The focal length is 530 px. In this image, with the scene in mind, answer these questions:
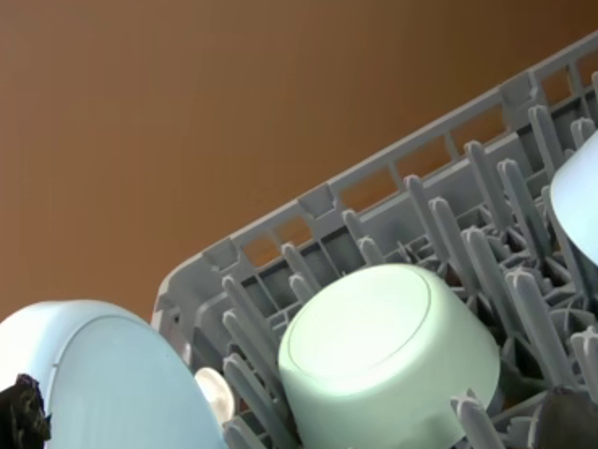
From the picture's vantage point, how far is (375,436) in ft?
0.80

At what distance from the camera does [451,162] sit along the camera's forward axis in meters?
0.44

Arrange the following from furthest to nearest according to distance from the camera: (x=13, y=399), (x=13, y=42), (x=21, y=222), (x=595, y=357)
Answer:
(x=21, y=222), (x=13, y=42), (x=595, y=357), (x=13, y=399)

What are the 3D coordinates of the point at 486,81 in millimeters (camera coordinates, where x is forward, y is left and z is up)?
(578, -206, 157)

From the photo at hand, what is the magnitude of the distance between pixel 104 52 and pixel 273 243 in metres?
0.27

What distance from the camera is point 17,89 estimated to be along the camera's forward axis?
54.4cm

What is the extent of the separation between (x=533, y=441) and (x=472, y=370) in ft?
0.15

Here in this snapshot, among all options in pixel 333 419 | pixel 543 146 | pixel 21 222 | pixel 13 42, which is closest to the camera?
pixel 333 419

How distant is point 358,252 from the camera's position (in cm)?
46.0

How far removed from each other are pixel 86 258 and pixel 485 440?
20.87 inches

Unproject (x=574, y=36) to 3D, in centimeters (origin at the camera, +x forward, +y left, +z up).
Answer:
(56.5, -29.7, 20.3)

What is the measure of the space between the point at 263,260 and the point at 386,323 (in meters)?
0.22

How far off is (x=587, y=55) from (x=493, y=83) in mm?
144

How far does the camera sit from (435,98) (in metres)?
0.58

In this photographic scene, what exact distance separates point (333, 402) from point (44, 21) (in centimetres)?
47.9

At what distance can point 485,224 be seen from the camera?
0.44 m

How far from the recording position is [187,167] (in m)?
0.59

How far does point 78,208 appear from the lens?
601 millimetres

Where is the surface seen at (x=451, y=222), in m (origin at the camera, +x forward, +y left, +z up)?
(0.350, -0.101, 0.001)

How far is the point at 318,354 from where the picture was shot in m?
0.27

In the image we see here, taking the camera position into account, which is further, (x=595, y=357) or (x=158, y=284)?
(x=158, y=284)

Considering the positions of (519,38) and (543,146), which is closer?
(543,146)

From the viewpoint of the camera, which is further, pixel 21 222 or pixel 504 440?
pixel 21 222
